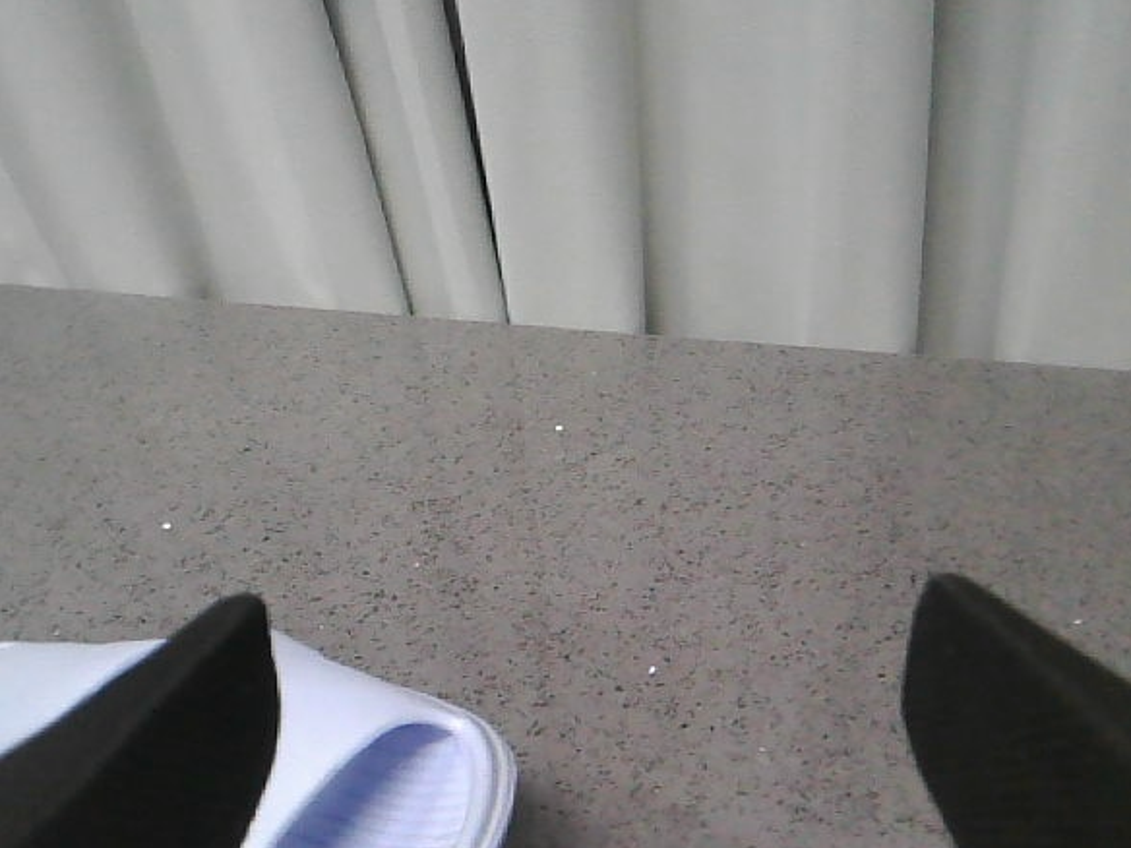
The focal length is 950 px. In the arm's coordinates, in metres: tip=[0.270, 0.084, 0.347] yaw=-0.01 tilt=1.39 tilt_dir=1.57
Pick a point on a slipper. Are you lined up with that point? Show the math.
Slipper: at (386, 798)
Spot straight below the gripper: below the image
Gap right in the image ≈ -0.072 m
Gap up in the image ≈ 0.090 m
Image right, in the arm's axes = (cos(yaw), sin(yaw)) = (cos(-0.01), sin(-0.01)) = (1.000, -0.010)
Image up, in the arm's axes = (-sin(yaw), cos(yaw)) = (0.010, 1.000)
Move = gap right × image right + gap up × image up = -0.072 × (1.000, -0.010) + 0.090 × (0.010, 1.000) = (-0.071, 0.091) m
New position = tip + move = (0.270, 0.084) + (-0.071, 0.091) = (0.199, 0.175) m
Length of the move = √((-0.071)² + 0.091²) = 0.115 m
Lined up (within 0.02 m)? 0.115 ≥ 0.02, so no
